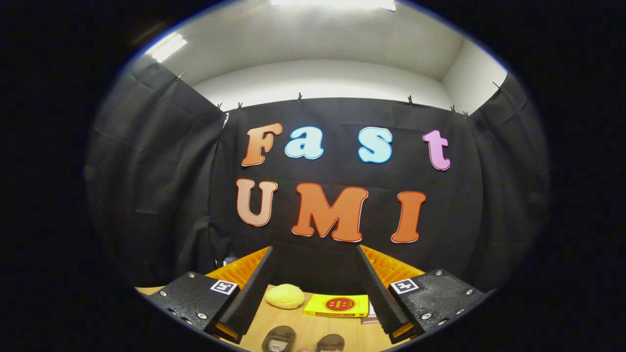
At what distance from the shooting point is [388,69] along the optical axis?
3.632 ft

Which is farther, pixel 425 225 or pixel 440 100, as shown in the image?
pixel 440 100

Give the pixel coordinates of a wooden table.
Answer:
(352, 332)

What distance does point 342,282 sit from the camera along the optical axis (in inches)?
27.35

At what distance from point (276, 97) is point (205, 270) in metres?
1.71

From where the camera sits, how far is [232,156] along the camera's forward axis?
3.526 ft

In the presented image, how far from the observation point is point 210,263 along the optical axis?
0.83m

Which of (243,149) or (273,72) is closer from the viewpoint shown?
(243,149)

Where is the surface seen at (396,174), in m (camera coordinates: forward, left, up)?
(0.779, -0.415, 0.047)

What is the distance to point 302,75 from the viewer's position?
48.05 inches

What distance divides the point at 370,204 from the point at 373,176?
170 millimetres

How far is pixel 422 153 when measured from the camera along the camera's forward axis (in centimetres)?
76.5

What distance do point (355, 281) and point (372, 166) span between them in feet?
2.35

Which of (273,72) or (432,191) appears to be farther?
(273,72)

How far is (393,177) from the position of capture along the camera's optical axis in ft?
2.56

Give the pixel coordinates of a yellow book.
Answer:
(337, 306)

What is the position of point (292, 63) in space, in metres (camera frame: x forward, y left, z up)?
(1.285, 0.285, 1.518)

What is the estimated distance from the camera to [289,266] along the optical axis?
784 mm

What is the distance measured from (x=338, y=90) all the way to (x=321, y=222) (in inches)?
44.80
